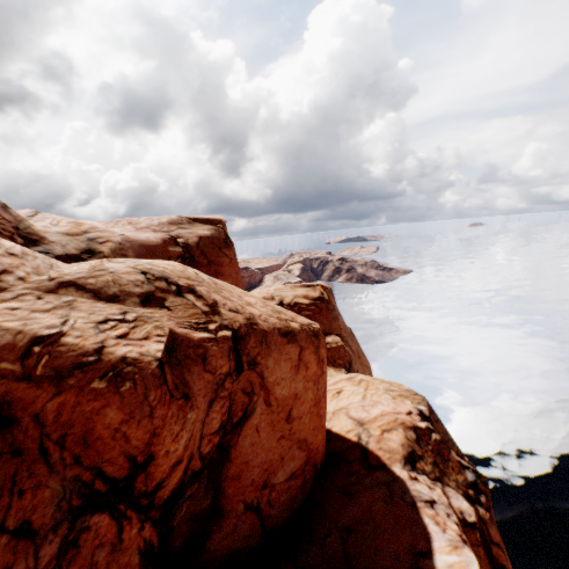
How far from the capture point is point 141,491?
10.4 metres

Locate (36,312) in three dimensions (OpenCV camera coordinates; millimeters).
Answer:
(-7548, 847, 10897)

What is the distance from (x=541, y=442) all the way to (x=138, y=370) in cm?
4871

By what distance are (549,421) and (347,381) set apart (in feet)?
117

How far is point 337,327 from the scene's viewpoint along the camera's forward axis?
135ft

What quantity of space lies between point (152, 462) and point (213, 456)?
427 cm

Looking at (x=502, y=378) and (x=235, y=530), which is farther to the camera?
(x=502, y=378)

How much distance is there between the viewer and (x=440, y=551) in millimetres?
15183

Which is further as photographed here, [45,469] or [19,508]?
[45,469]

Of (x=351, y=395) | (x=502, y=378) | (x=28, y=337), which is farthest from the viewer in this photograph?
(x=502, y=378)

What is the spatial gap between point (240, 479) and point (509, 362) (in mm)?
62429

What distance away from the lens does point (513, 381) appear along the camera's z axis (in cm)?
5697

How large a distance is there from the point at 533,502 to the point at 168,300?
39.0 m

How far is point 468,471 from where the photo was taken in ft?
67.2

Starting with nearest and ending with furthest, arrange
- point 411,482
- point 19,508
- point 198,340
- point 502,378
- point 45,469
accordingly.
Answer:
1. point 19,508
2. point 45,469
3. point 198,340
4. point 411,482
5. point 502,378

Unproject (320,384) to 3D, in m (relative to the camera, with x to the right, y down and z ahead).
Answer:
(1.82, 5.25, 19.69)

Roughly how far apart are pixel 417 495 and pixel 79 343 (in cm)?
1615

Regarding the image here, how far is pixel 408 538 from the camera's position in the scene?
15.9 m

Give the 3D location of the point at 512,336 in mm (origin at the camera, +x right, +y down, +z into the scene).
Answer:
(44136, 10152, 74539)

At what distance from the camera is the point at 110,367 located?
33.2 ft

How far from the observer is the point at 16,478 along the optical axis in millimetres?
8379

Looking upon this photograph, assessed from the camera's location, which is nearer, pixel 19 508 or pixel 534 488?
pixel 19 508

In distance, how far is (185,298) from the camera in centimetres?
1493
